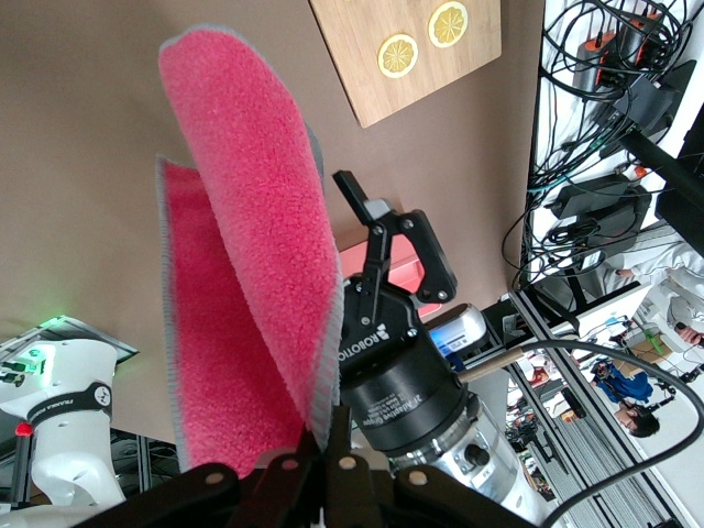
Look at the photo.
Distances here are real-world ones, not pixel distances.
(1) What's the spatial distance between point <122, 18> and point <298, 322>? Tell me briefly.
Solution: They're about 49 cm apart.
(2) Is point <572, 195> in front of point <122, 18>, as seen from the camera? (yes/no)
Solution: no
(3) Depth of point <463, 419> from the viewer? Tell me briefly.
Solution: Maybe 29 cm.
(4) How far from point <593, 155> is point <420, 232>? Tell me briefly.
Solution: ~92 cm
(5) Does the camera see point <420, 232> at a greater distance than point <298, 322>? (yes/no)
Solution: yes
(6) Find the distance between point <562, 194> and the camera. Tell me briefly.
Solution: Depth: 113 cm.
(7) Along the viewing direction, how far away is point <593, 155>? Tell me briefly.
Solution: Roughly 101 cm.
